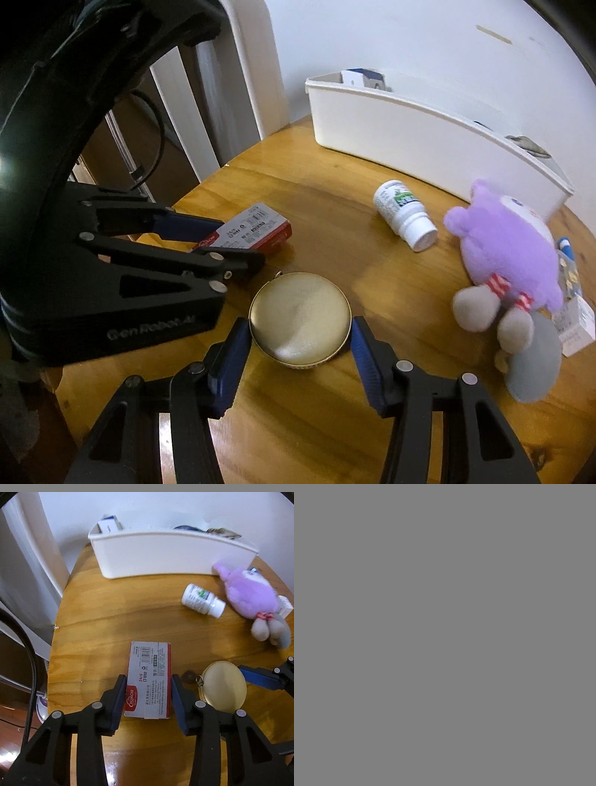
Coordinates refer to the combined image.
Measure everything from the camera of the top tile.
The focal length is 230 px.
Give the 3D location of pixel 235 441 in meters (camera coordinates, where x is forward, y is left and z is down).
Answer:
(0.101, 0.038, 0.109)

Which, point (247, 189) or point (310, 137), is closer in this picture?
point (247, 189)

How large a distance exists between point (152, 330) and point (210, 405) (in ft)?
0.111

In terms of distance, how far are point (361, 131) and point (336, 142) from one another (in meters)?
0.037

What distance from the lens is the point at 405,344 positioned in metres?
0.123

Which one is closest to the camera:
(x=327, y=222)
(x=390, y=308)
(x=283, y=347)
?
(x=283, y=347)

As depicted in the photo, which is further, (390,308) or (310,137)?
(310,137)

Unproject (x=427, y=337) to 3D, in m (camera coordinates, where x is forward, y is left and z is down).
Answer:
(0.123, -0.081, 0.049)

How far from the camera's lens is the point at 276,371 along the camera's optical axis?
12.4 cm

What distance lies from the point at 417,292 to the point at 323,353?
8.0cm

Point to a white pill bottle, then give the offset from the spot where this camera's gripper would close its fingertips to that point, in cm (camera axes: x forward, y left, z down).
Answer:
(405, 214), offset (2.1, -7.5, -6.8)

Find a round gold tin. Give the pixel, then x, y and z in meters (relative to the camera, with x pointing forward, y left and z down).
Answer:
(299, 320), at (0.118, 0.000, 0.032)

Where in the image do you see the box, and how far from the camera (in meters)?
(253, 231), 0.158 meters

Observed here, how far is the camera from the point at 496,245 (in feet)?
0.335

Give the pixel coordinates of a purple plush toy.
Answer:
[511,268]

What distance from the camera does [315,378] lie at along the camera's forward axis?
12.0 centimetres

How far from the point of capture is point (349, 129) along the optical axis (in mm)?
222

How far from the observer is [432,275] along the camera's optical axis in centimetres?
14.7

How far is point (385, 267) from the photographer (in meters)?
0.156

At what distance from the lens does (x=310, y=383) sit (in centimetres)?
11.9

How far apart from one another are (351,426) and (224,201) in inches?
8.45
